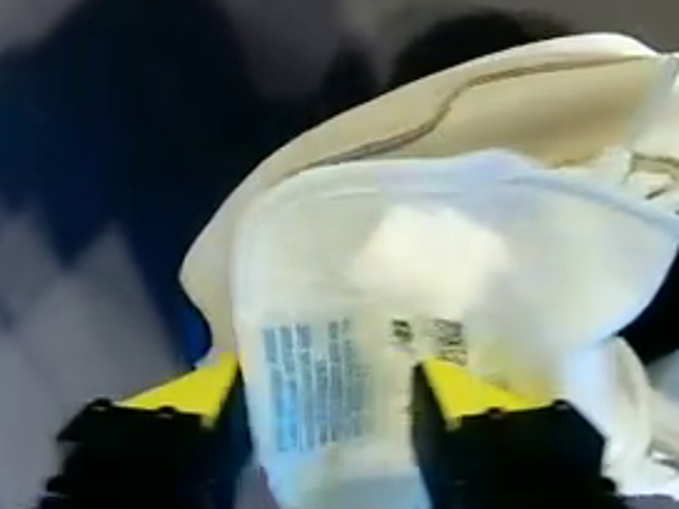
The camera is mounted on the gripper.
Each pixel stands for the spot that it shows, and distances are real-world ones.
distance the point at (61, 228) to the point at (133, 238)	0.036 meters
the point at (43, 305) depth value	0.201 meters
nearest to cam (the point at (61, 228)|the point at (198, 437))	the point at (198, 437)
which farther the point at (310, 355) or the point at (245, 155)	the point at (245, 155)
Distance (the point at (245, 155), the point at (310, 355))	0.086 meters
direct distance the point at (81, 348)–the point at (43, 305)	0.024 meters
